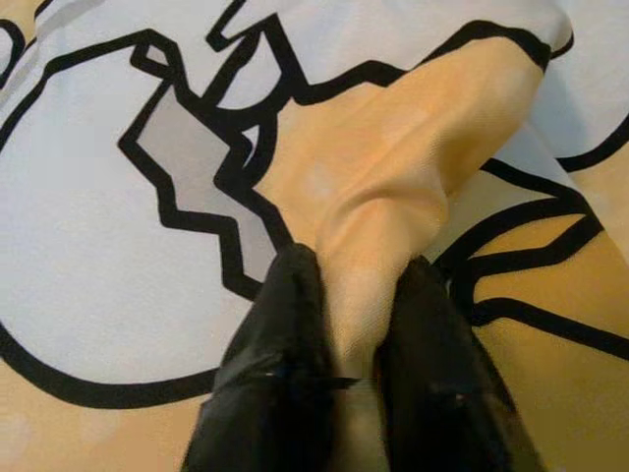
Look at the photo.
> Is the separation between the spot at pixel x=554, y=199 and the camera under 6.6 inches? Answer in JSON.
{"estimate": true}
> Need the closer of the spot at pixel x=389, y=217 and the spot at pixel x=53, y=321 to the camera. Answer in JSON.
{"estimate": "spot at pixel x=389, y=217"}
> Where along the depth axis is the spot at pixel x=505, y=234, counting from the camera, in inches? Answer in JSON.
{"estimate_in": 4.2}
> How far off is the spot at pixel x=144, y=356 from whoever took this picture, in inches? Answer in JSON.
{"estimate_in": 4.5}
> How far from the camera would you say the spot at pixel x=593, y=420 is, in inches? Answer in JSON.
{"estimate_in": 3.6}
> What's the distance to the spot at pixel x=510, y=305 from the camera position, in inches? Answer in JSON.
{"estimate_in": 4.0}
